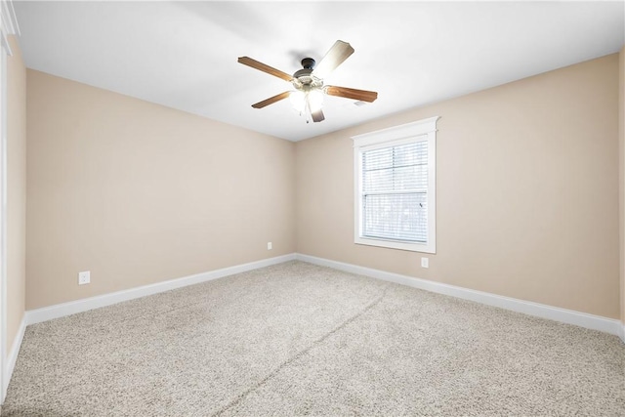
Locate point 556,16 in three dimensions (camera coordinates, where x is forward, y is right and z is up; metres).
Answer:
(1.74, 1.67, 1.32)

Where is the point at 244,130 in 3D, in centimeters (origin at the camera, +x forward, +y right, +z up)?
(419, -112, 129)

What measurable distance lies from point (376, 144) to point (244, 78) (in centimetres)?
209

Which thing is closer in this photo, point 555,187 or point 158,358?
point 158,358

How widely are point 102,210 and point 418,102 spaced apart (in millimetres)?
3889

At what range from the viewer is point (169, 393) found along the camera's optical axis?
4.95ft

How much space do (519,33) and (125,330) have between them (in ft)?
13.2

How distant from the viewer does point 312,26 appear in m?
1.83

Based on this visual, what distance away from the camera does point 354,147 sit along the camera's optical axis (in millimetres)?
4066

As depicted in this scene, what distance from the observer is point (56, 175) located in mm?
2514

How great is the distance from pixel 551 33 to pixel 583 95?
801mm

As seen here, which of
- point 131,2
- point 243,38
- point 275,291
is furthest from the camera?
point 275,291

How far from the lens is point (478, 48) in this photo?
6.87 feet

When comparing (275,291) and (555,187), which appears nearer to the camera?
(555,187)

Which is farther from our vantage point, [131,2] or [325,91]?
[325,91]

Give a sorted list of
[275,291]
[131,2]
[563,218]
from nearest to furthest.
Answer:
[131,2] < [563,218] < [275,291]

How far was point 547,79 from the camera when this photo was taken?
2465 mm

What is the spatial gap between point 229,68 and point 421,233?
2993 millimetres

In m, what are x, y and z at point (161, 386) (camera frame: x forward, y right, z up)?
(1.57, -0.93, -1.09)

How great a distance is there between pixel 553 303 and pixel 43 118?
5.21 meters

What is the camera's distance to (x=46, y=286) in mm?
2457

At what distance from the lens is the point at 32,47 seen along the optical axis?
2.06 metres

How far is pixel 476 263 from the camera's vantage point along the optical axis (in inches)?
115
